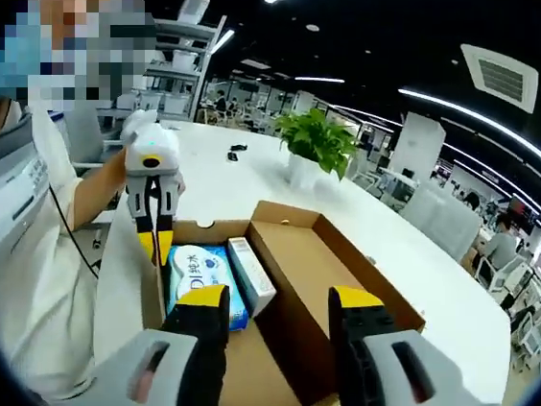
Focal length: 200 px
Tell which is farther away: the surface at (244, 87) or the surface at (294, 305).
surface at (244, 87)
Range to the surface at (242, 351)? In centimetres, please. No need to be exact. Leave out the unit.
23
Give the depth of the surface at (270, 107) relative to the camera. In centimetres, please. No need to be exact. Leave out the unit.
520
